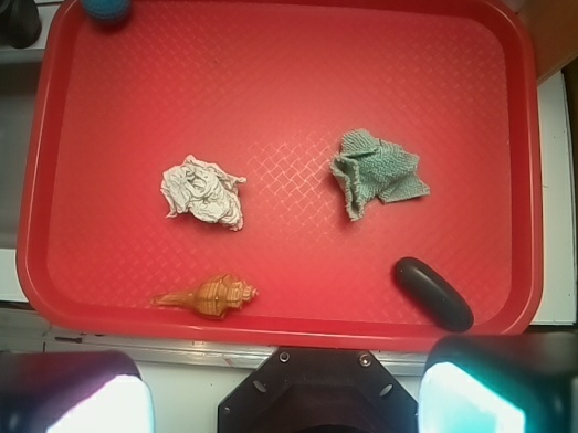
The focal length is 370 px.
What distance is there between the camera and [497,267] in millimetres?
301

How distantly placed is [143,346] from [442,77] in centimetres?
34.2

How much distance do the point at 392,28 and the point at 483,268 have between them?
0.223 meters

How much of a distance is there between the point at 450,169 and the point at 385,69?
103mm

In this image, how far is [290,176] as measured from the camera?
1.003ft

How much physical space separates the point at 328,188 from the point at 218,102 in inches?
4.71

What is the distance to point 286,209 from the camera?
0.990 ft

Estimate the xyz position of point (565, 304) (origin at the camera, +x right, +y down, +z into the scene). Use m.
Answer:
(0.237, 0.074, 0.300)

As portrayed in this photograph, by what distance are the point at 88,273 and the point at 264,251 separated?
5.79 inches

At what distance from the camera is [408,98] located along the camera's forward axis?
0.319 meters

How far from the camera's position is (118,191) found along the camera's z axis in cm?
29.9

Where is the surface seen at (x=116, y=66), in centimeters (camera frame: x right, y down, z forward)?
(-15.1, -13.3, 31.4)

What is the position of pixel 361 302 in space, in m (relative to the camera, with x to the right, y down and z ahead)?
(0.059, 0.069, 0.293)

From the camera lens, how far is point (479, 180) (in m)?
0.310

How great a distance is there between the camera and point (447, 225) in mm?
304

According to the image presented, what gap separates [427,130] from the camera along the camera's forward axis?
31.5cm

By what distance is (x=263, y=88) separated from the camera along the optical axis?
0.316 m

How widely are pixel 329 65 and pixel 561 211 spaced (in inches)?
9.34
